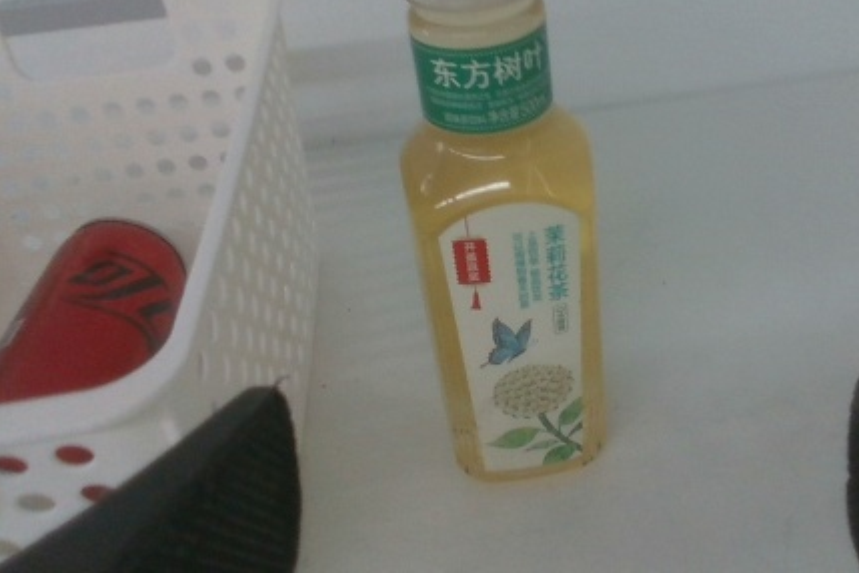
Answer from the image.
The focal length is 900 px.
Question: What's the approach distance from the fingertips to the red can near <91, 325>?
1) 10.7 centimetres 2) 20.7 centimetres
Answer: 2) 20.7 centimetres

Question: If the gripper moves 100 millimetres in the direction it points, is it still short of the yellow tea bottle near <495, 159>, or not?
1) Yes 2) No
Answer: 1) Yes

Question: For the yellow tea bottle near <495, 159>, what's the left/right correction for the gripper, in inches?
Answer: 0.7 inches to the left

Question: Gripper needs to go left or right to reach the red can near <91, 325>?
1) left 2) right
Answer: 1) left

